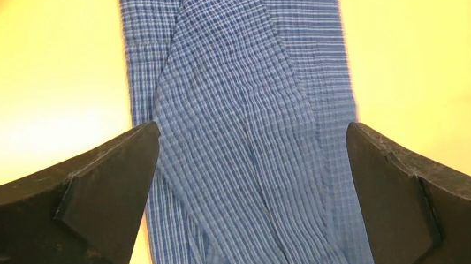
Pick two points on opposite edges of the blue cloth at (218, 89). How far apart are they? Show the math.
True size ≈ 24.4 cm
Opposite edges: (132, 101), (346, 72)
Size in pixels = √((346 - 132)² + (101 - 72)²) = 216 px
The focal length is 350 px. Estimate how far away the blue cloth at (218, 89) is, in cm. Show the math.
Depth = focal length · true size / size in pixels = 350 · 24.4 / 216 = 39.5 cm
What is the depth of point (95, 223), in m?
0.096
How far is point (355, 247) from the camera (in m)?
0.390
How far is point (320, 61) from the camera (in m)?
0.405
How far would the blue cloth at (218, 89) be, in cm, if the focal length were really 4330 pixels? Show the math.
Depth = focal length · true size / size in pixels = 4330 · 24.4 / 216 = 489.1 cm
